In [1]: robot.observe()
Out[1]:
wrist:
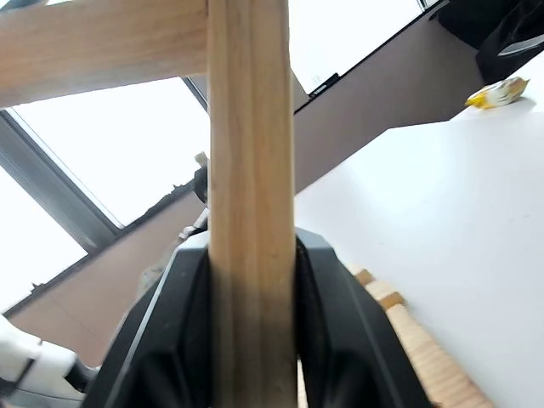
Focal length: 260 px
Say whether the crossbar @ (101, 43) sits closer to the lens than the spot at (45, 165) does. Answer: yes
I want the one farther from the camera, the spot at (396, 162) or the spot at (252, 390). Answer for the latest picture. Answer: spot at (396, 162)
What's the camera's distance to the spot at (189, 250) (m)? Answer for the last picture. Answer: 0.078
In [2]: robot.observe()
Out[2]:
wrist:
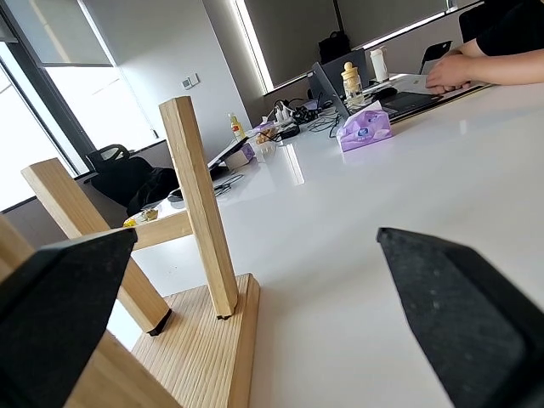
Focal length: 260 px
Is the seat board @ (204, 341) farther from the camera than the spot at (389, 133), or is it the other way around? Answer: spot at (389, 133)
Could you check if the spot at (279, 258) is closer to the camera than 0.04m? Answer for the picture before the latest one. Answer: no
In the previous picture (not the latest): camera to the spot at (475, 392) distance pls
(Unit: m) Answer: 0.194
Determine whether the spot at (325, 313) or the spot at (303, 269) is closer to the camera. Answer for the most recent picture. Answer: spot at (325, 313)
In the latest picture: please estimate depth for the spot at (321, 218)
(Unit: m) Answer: 0.411
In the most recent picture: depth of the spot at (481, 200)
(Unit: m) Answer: 0.299
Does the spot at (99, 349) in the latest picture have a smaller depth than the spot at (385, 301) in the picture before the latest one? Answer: yes
